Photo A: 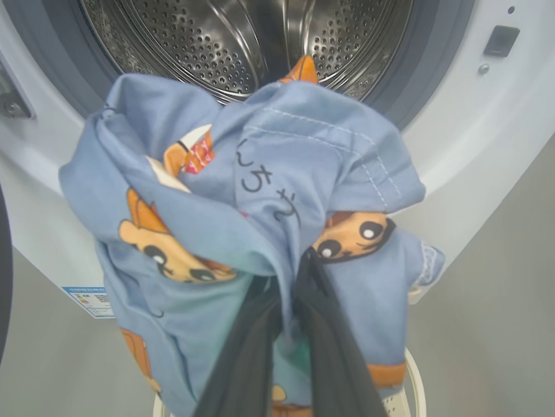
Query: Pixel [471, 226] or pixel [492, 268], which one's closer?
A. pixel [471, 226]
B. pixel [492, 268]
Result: A
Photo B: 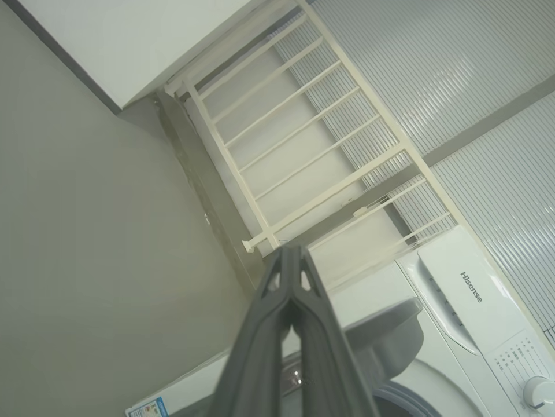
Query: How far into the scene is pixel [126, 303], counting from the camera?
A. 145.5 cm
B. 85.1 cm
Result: B
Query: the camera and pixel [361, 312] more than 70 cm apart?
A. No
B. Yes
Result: A
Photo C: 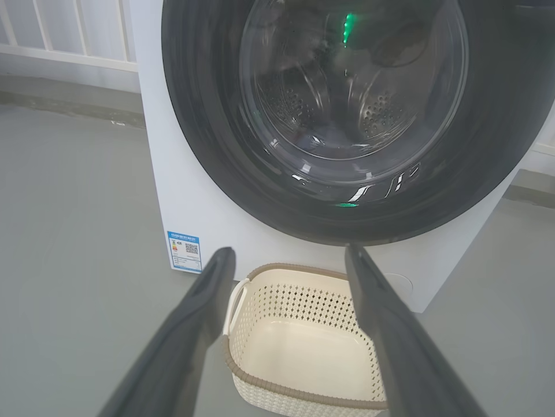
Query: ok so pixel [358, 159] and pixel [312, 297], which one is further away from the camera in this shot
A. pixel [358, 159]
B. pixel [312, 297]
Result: B
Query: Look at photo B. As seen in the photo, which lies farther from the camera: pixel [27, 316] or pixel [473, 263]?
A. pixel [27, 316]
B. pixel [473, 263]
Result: A
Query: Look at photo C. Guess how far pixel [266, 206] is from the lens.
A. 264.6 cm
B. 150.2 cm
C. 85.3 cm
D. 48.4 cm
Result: D
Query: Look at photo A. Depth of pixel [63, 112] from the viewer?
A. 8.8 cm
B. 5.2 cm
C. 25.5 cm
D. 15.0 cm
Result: C
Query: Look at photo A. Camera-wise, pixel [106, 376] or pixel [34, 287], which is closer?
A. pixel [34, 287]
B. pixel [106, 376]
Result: B
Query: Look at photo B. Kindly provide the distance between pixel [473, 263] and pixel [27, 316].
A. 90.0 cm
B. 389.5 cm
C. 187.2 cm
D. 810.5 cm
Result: A
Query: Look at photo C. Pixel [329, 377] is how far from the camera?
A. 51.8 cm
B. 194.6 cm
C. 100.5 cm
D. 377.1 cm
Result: A
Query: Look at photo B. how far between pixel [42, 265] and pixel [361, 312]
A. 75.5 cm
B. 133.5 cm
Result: A
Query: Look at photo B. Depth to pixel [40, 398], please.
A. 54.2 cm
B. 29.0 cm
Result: A
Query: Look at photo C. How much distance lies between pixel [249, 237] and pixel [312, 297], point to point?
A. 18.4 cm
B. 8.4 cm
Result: A
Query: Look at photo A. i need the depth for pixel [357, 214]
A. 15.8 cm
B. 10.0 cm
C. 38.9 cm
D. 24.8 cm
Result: B
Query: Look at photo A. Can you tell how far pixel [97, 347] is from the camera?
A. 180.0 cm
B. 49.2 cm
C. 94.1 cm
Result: B
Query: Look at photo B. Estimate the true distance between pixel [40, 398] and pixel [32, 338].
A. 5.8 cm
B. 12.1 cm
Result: B
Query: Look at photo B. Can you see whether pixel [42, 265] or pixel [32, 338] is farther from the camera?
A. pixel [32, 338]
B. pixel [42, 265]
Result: B
